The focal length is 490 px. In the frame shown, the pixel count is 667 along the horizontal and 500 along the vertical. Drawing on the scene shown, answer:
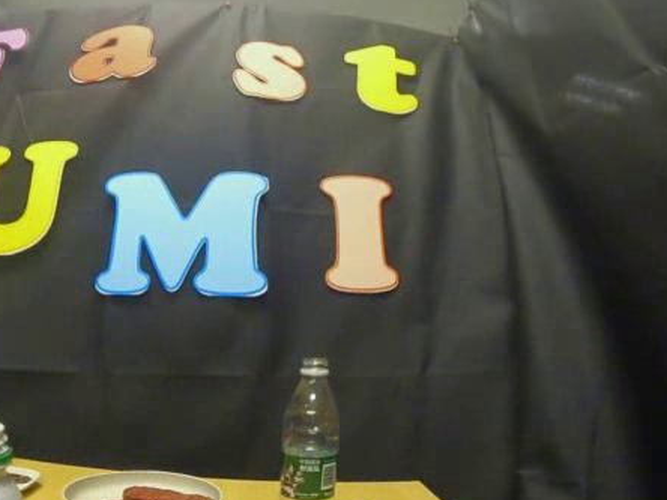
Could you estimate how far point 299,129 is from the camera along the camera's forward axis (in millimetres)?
1150

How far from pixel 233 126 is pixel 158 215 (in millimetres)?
303

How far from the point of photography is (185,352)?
0.965 meters

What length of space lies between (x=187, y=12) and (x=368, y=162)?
0.735 m

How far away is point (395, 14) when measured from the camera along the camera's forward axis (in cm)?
133.1

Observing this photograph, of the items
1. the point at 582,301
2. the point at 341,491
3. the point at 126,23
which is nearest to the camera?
the point at 341,491

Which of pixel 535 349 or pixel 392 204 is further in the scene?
pixel 392 204

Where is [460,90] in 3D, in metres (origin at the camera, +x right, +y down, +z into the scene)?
(0.342, -0.495, 1.220)

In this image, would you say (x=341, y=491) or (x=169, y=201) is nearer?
(x=341, y=491)

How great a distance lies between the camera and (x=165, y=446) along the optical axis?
0.901 metres

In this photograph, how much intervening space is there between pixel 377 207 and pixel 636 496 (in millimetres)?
844

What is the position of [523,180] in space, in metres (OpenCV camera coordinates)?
(0.402, -0.185, 0.991)

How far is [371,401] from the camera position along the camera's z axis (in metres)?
0.997

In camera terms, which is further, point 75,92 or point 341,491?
point 75,92

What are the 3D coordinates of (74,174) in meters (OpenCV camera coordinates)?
(-0.588, -0.232, 1.039)

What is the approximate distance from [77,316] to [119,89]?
26.32 inches

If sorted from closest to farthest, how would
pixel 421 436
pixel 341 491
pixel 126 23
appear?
pixel 341 491
pixel 421 436
pixel 126 23

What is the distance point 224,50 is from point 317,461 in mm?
1161

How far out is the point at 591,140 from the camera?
78.8 centimetres

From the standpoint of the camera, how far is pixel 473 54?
1220 millimetres

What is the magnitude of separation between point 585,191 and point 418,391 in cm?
59.0

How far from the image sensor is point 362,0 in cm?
133.1

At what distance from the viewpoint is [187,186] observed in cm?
106.6
